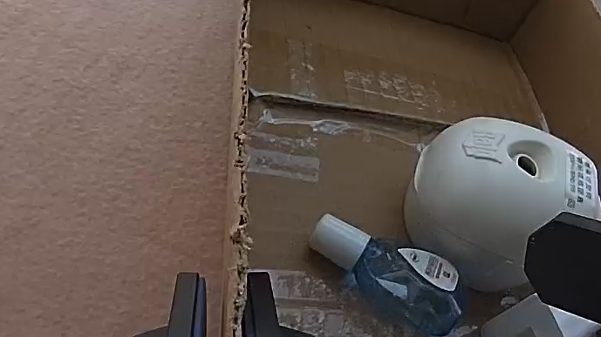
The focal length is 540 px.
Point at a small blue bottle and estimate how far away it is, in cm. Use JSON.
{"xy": [409, 284], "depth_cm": 15.4}
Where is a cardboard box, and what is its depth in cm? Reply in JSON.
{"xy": [395, 20], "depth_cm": 25.7}
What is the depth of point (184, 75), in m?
0.215
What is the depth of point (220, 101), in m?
0.210
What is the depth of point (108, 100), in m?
0.201
